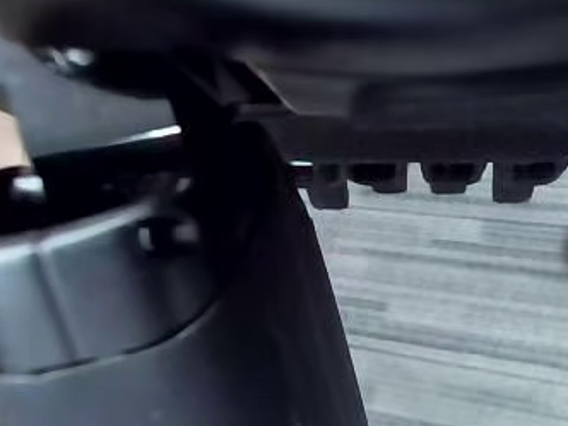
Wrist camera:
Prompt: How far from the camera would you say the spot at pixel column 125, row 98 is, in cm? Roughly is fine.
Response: 5 cm

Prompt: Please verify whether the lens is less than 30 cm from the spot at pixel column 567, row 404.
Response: No

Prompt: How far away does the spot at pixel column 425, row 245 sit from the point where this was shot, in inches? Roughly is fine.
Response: 23 in

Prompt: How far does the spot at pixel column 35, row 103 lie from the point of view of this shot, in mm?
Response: 52 mm

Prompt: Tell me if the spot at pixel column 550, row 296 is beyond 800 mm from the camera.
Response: No

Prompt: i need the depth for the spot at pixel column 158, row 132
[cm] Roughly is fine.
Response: 5 cm

